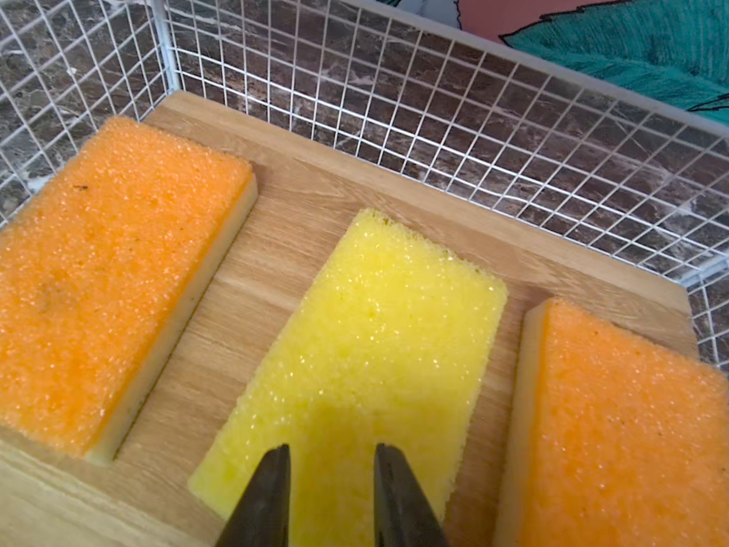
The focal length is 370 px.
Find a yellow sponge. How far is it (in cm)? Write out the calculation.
Pixel: (372, 369)
Edge pixels: (271, 347), (459, 462)
Span in pixels = sqrt((459 - 271)**2 + (462 - 347)**2) = 220 px
Real span ~ 6.9 cm
Depth = focal length * real span / span in pixels = 370 * 6.9 / 220 = 11.6 cm
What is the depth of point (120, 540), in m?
0.112
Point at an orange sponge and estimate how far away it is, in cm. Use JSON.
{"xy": [44, 343], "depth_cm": 11.9}
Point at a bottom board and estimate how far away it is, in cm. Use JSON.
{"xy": [70, 516], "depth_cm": 11.4}
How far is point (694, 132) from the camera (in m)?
0.141
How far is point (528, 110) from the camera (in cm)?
15.8
